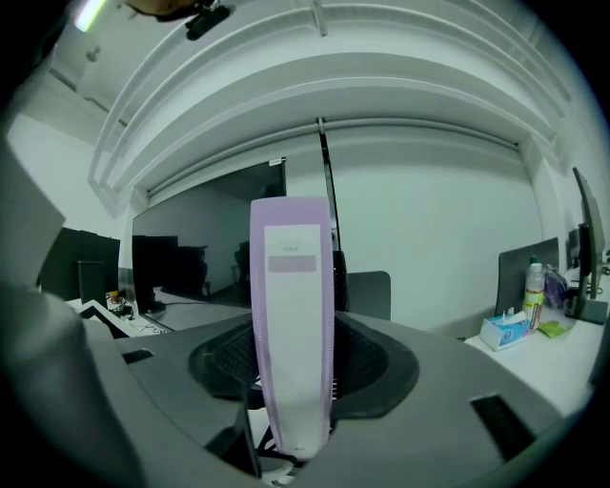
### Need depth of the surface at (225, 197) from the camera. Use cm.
Approx. 23.5 cm

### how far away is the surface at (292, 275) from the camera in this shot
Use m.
Approx. 0.077 m

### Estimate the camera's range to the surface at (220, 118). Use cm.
Approx. 60.2 cm

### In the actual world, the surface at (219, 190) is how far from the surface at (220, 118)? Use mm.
Approx. 771 mm

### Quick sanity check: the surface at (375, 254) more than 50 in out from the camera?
No

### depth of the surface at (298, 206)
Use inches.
Approx. 3.3 in

